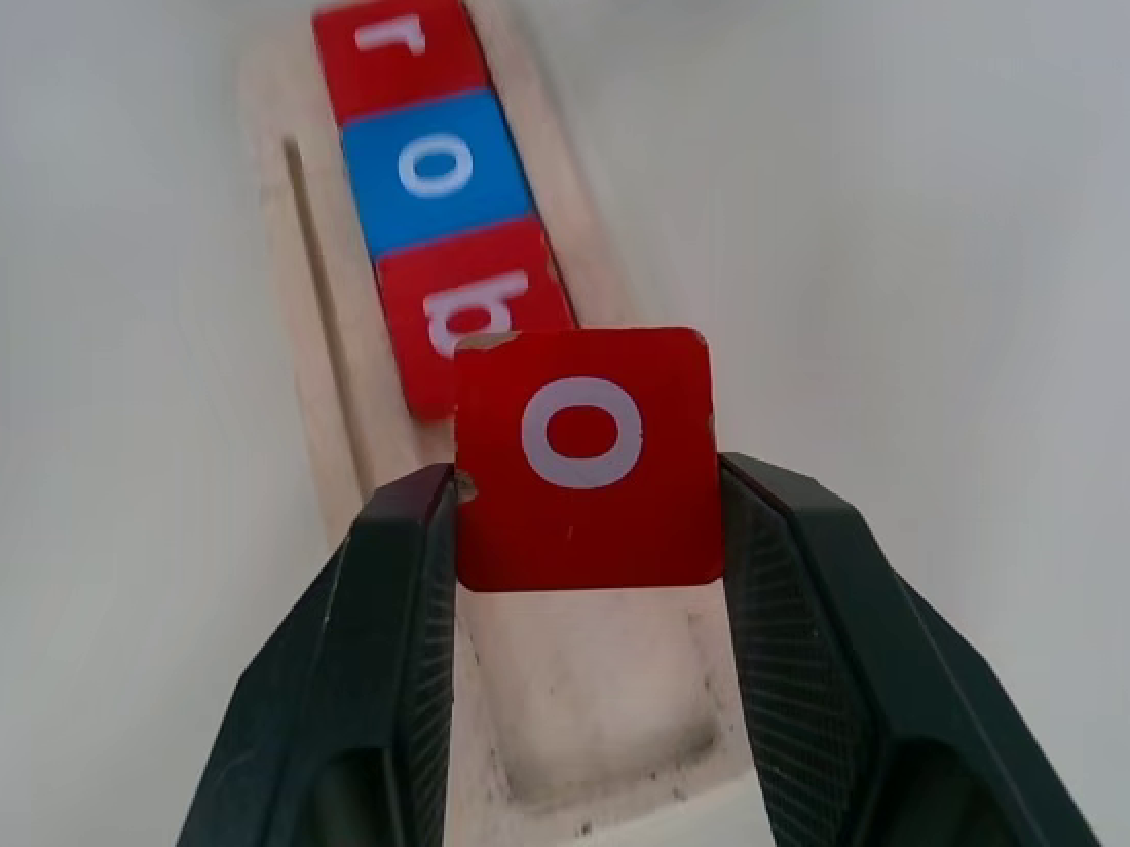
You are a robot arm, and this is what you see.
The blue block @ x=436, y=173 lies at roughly 16.1 cm from the camera.
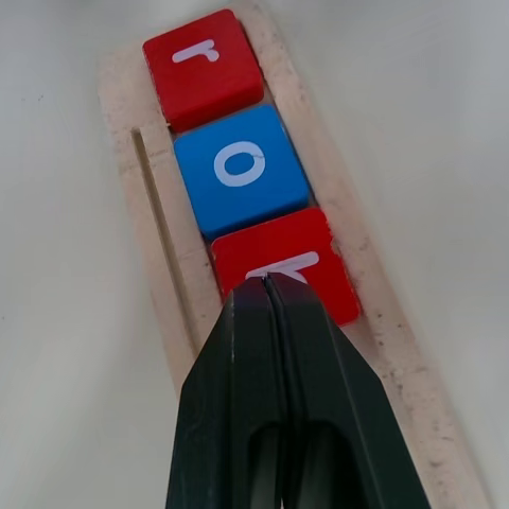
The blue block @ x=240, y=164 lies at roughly 12.0 cm from the camera.
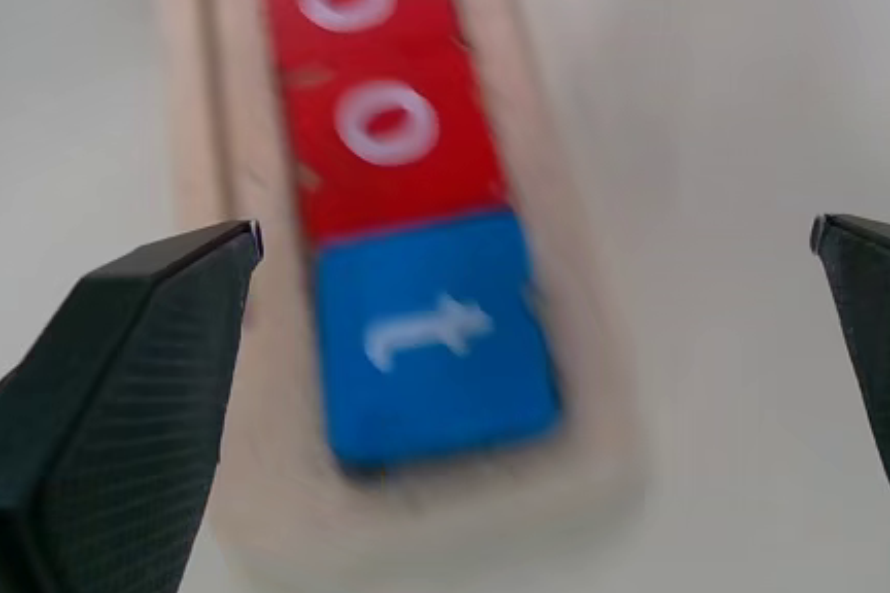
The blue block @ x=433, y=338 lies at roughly 11.4 cm from the camera.
